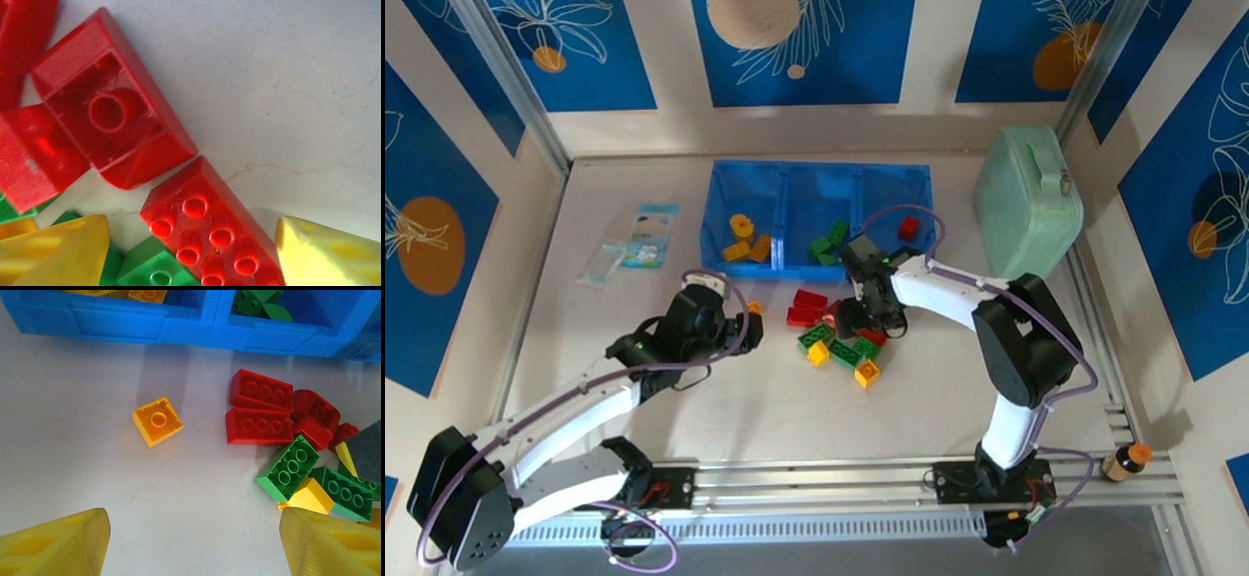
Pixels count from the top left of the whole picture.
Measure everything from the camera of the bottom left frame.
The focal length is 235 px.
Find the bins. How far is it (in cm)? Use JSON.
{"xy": [119, 322], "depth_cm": 18.4}
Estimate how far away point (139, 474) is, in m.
0.200
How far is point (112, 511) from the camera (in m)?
0.186
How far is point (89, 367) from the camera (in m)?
0.214
